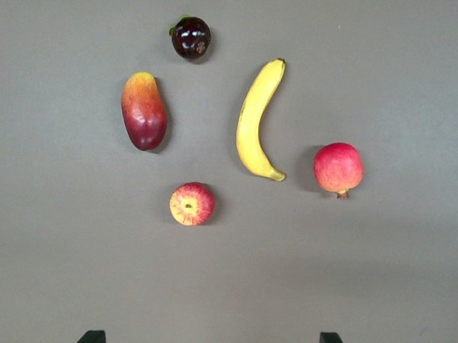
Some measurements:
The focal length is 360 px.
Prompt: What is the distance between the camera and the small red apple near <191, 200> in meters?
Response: 0.564

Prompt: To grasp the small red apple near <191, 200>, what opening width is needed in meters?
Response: 0.070

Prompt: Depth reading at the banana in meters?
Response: 0.559

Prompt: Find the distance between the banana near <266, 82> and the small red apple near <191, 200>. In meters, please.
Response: 0.217

